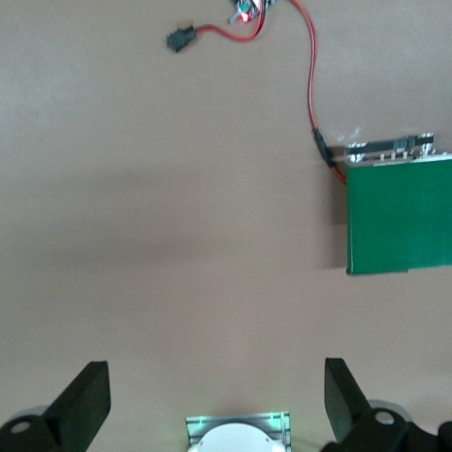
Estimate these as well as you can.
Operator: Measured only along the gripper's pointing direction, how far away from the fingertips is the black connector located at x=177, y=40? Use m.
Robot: 0.320
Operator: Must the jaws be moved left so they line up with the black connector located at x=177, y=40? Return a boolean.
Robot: true
